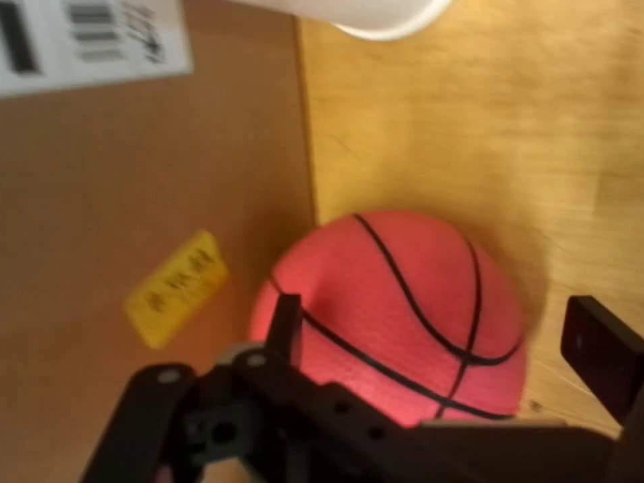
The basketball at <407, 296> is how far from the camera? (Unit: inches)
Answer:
7.2 inches
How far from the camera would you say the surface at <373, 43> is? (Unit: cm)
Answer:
23.2 centimeters
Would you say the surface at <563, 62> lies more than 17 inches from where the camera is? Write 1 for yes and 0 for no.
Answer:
0
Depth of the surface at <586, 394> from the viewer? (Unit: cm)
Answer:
23.5 centimeters
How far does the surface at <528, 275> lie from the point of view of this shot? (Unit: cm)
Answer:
23.0 centimeters
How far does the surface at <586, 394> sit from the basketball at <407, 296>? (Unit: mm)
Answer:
122 millimeters
